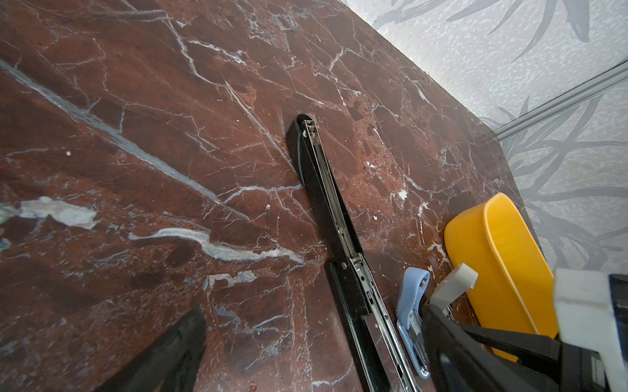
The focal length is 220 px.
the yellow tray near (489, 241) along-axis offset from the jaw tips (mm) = 153
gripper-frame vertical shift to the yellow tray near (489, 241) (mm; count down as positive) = 81
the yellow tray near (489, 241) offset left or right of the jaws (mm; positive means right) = 219
